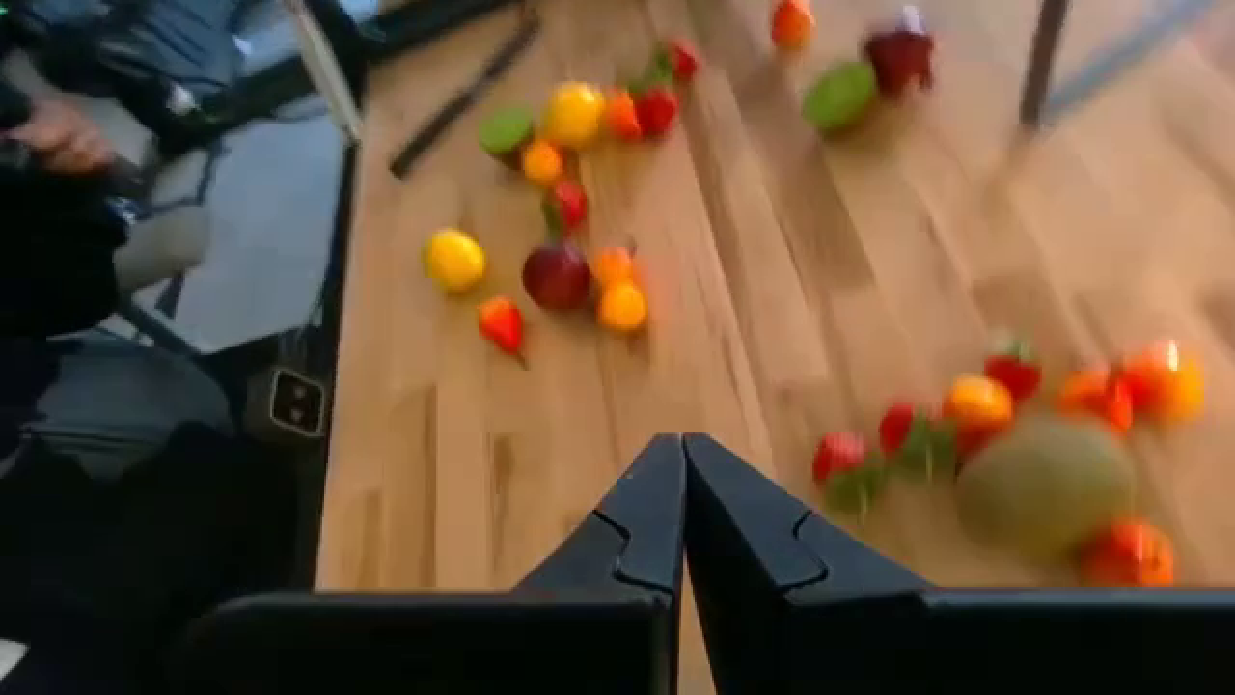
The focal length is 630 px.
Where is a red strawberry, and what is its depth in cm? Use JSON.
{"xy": [653, 103], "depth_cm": 46.8}
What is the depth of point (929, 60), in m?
0.40
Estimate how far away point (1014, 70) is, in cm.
40.5
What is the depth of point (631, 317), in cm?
40.2
